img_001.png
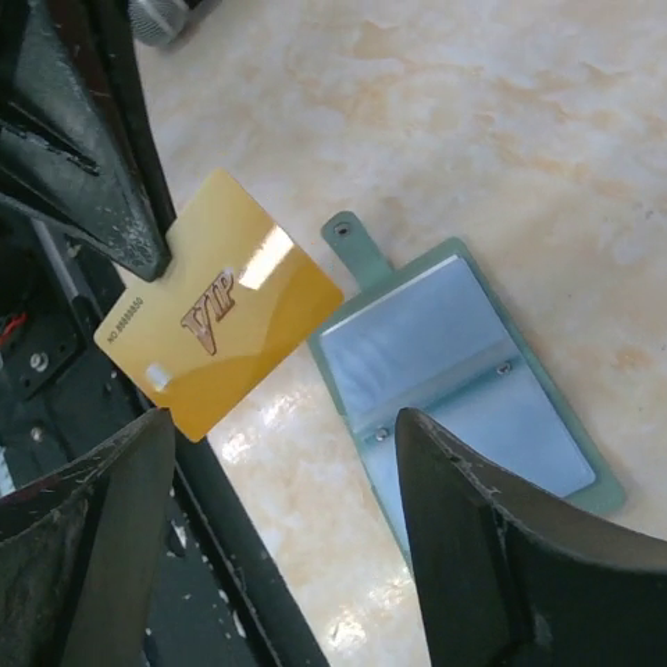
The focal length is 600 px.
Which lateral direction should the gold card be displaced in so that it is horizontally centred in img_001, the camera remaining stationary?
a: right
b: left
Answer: a: right
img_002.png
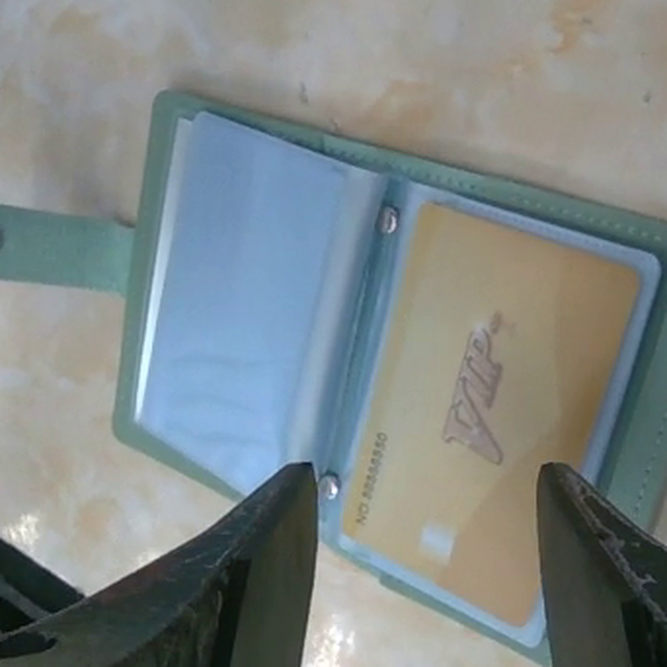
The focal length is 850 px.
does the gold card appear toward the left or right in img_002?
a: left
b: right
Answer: b: right
